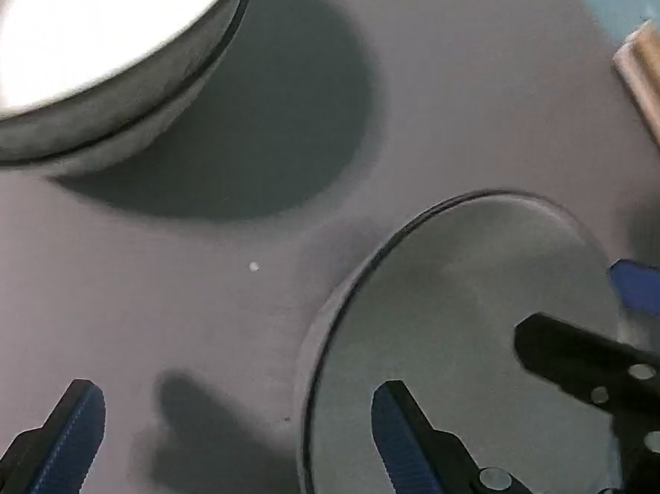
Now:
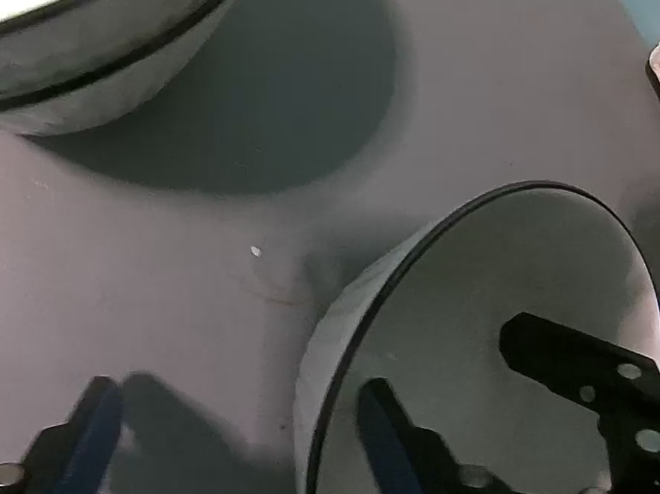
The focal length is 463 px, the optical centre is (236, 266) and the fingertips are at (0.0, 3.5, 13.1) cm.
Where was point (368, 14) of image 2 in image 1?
[342, 46]
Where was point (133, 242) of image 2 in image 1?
[147, 264]
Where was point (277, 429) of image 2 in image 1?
[280, 422]
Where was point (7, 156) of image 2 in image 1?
[34, 195]
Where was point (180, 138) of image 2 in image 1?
[183, 172]
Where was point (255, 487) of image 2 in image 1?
[261, 476]
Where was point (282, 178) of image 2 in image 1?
[273, 201]
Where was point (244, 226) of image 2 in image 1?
[242, 245]
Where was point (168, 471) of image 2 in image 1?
[183, 463]
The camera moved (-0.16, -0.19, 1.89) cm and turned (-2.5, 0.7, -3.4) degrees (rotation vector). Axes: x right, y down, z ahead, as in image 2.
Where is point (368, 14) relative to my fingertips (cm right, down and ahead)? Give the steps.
Same point in image 1: (342, 46)
Lens distortion: too large to triangulate
Estimated depth ≈ 13.4 cm
Right of the camera ≈ 4.4 cm
Down from the camera ≈ -8.4 cm
Offset = (right, down, depth) - fingertips = (4.4, -8.4, 13.4) - (0.0, 3.5, 13.1) = (4.4, -11.9, 0.3) cm
Between the fingers? no
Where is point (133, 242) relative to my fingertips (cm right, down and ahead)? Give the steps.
Same point in image 1: (147, 264)
Lens distortion: small
Corrected for the turn = (147, 264) rotated by (2.5, -0.7, 3.4) degrees = (142, 238)
Shift in x = 142 - 133 = 9 px, too small to triangulate
Estimated depth ≈ 11.8 cm
Right of the camera = (x - centre x) * depth / focal length = (133 - 236) * 11.8 / 463 = -2.6 cm
Down from the camera = (y - centre y) * depth / focal length = (242 - 266) * 11.8 / 463 = -0.6 cm
Offset = (right, down, depth) - fingertips = (-2.6, -0.6, 11.8) - (0.0, 3.5, 13.1) = (-2.6, -4.1, -1.3) cm
Between the fingers? no
